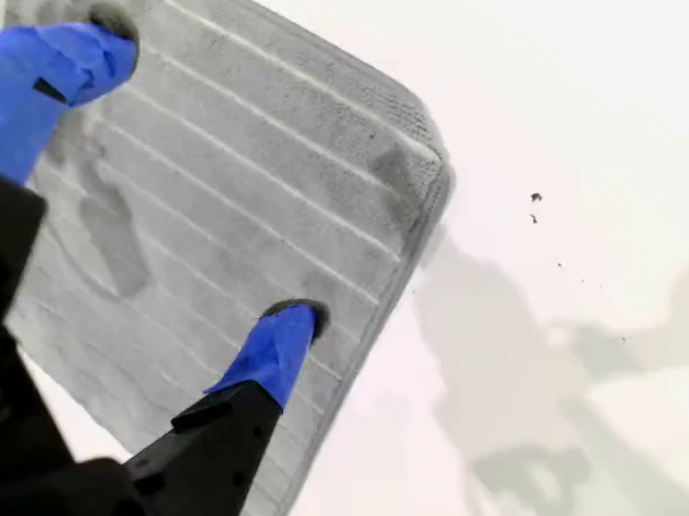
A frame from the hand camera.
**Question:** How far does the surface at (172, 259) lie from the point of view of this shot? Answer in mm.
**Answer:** 314 mm

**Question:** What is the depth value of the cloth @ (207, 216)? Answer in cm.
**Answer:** 29.1 cm

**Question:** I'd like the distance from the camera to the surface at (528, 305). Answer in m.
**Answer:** 0.210 m

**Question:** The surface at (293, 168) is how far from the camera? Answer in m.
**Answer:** 0.254 m

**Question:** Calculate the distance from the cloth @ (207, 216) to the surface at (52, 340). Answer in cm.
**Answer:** 20.9 cm

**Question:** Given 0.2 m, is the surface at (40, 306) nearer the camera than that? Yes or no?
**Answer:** no

